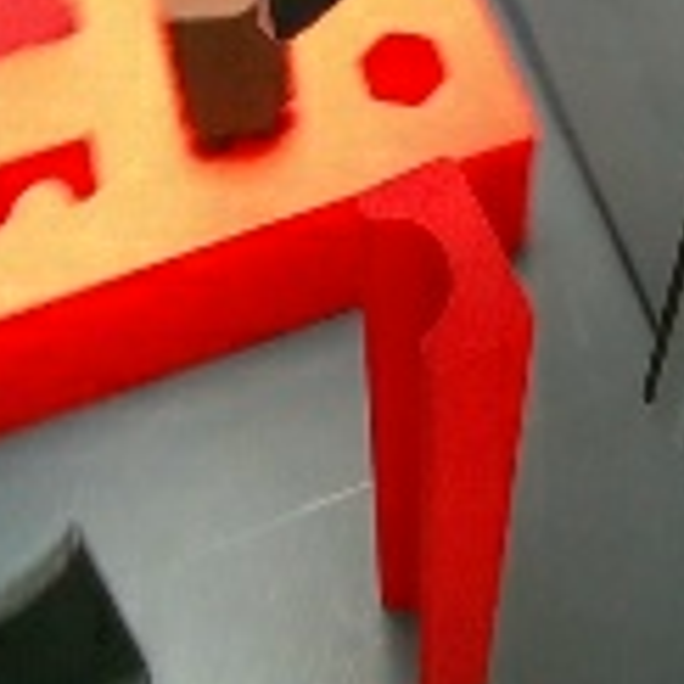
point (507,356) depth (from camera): 17 centimeters.
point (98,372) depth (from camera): 34 centimeters.
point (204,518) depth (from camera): 32 centimeters.
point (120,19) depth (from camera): 37 centimeters.
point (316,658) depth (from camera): 30 centimeters.
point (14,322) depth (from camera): 31 centimeters.
